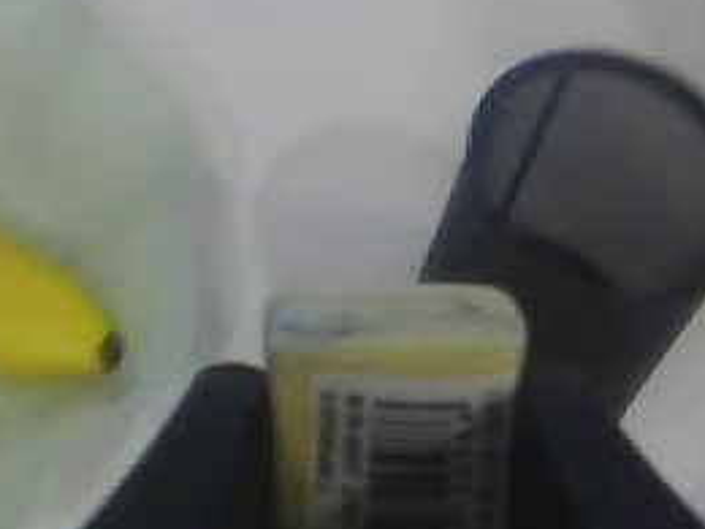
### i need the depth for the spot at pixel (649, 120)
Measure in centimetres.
roughly 38.7 cm

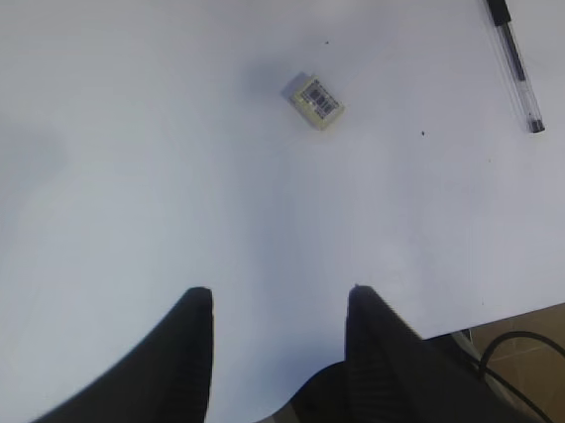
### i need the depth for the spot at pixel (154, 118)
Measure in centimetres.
roughly 31.7 cm

